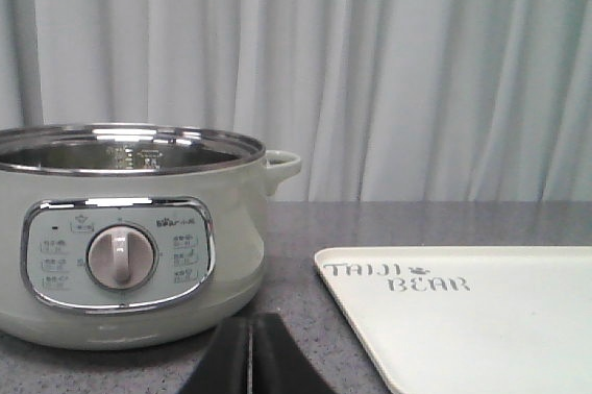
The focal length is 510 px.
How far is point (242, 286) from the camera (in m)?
0.388
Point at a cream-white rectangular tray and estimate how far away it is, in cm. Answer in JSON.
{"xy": [474, 333], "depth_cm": 41.0}
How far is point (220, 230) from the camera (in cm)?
35.5
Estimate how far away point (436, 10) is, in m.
0.734
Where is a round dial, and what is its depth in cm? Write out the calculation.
Pixel: (120, 254)
Endpoints: (87, 257), (154, 257)
Size in the image = 154 − 87 = 67 px
Actual size ≈ 4.0 cm
Depth = focal length × actual size ÷ size in the image = 510 × 4.0 ÷ 67 = 30.4 cm
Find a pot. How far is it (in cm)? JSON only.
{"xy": [108, 236], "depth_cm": 31.2}
